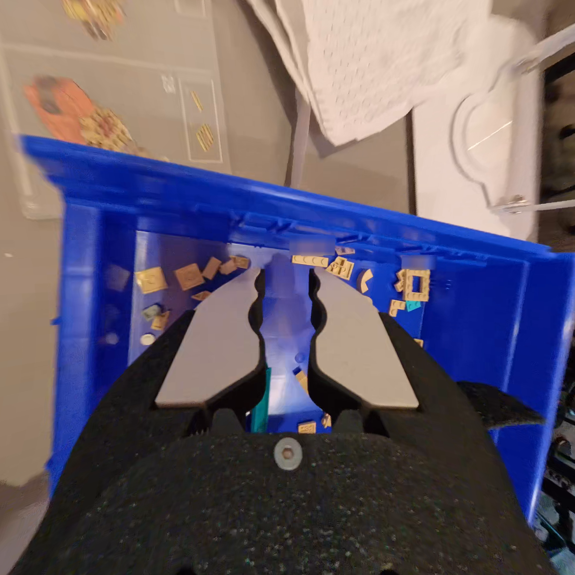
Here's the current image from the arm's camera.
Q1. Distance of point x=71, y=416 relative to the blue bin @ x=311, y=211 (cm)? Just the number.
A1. 15.5

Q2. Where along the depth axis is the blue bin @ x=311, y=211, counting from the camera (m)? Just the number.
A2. 0.106

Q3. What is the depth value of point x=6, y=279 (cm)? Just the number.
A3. 14.8

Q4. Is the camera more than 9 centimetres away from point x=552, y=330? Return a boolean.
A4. True

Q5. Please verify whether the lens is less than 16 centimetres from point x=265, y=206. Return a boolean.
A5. True

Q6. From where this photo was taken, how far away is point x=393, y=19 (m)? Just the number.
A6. 0.159

